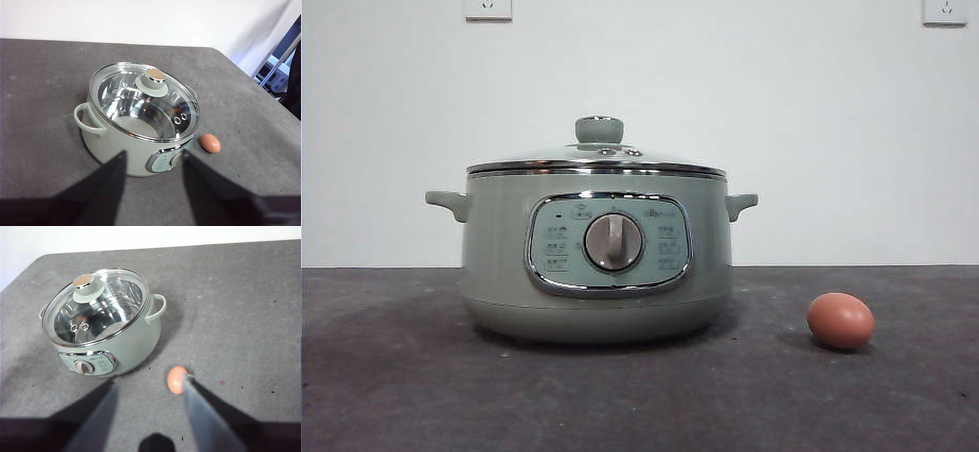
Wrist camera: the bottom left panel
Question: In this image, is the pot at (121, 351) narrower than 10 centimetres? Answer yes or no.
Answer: No.

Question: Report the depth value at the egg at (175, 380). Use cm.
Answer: Looks like 40.9 centimetres.

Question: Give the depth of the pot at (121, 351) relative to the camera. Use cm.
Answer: Approximately 41.2 centimetres.

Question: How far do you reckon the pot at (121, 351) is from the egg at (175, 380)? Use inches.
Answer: I get 4.6 inches.

